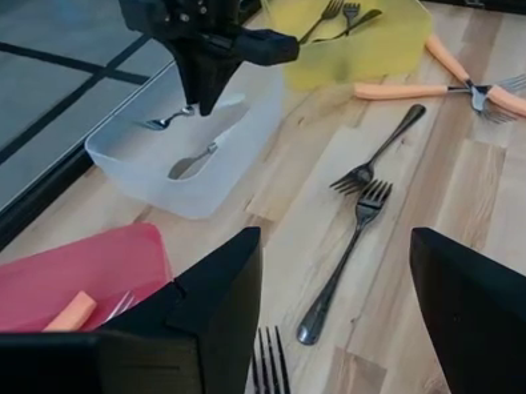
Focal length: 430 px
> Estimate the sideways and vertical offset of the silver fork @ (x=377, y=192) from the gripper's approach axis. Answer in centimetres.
To line the gripper up with the silver fork @ (x=377, y=192) in its own frame, it should move 6.5 cm right and 10.4 cm down.
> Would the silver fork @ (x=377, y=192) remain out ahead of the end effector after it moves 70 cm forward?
No
